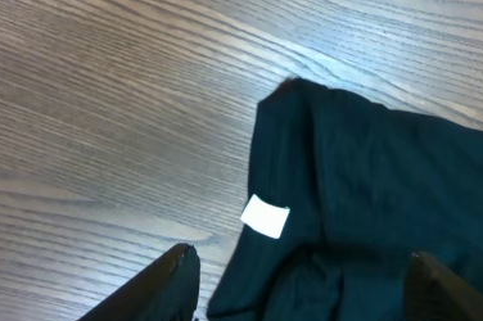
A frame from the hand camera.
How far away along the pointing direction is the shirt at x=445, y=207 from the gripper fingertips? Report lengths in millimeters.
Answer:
216 mm.
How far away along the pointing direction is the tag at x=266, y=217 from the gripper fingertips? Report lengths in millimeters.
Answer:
193 mm.
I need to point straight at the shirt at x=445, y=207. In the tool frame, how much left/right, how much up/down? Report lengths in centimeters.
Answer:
Right: 11.9 cm, down: 15.2 cm.
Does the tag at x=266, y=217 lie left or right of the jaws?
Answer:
Left.
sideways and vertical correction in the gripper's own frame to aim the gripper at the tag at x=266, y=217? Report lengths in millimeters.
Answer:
Left: 31 mm, down: 144 mm.
